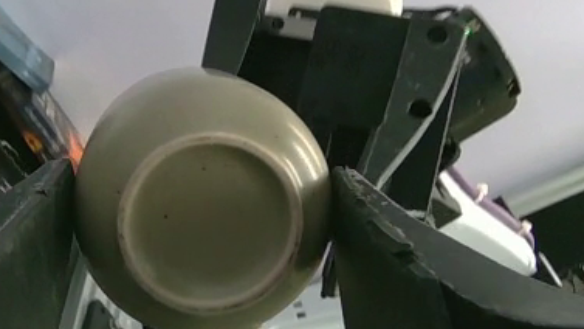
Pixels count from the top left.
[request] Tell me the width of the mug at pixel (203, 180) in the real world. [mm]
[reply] 56 mm
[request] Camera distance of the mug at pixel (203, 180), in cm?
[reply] 12.6 cm
